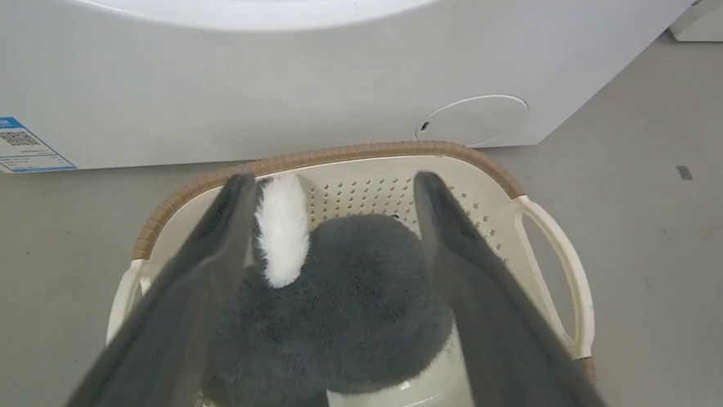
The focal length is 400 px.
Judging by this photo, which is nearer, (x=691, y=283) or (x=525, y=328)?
(x=525, y=328)

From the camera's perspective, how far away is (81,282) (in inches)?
16.02

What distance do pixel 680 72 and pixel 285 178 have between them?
0.65m

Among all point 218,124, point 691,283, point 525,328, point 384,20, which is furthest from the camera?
point 691,283

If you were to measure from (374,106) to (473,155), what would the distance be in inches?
3.89

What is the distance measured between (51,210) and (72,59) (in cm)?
24.8

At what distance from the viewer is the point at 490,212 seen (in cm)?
35.4

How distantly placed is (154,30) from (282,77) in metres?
0.10

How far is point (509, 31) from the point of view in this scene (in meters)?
0.29

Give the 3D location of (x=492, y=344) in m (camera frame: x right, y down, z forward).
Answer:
(0.021, 0.022, 0.068)

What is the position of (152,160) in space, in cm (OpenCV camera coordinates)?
(-22.4, -4.6, 41.6)

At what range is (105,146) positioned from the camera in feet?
1.24

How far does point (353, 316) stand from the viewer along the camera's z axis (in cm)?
31.2

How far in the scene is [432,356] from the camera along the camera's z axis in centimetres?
31.4

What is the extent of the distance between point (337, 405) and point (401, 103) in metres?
0.28

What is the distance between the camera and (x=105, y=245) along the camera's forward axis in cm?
42.2

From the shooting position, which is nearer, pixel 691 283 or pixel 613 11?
pixel 613 11

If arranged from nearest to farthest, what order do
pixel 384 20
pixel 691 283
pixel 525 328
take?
pixel 525 328
pixel 384 20
pixel 691 283

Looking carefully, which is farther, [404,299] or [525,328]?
[404,299]

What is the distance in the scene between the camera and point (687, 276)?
0.49 metres

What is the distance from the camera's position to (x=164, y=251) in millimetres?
294

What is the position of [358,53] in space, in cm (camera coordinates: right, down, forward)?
(-0.3, -11.1, 28.9)

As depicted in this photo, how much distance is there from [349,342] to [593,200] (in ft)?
1.22
